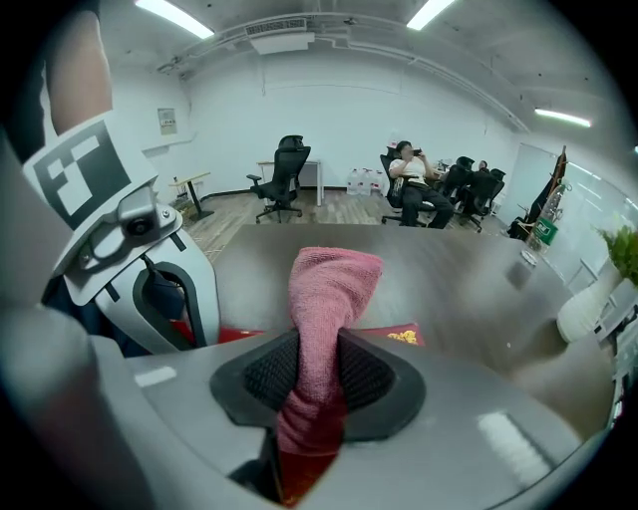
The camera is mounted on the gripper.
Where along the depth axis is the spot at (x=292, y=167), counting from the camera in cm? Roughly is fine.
151 cm.
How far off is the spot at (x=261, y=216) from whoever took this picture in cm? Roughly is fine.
212 cm.
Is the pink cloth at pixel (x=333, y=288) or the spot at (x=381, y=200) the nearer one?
The pink cloth at pixel (x=333, y=288).
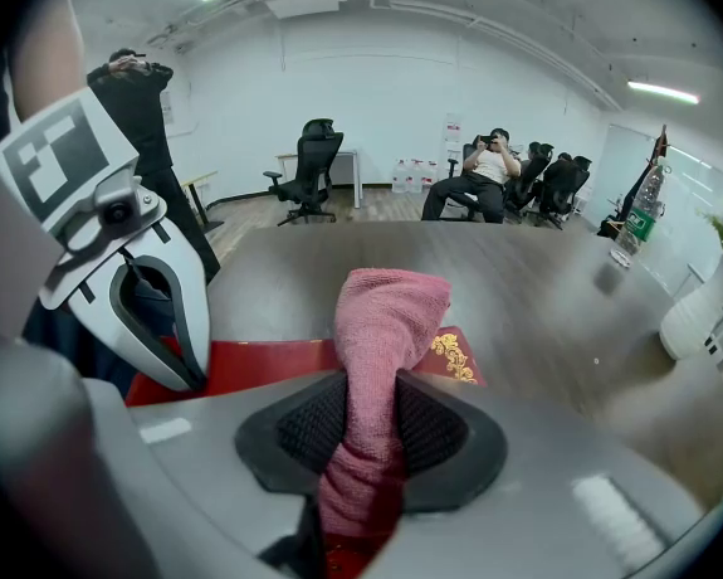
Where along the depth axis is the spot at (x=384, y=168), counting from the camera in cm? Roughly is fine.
264 cm.
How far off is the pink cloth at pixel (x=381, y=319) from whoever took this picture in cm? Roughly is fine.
9 cm.
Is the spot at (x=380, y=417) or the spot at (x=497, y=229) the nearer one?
The spot at (x=380, y=417).
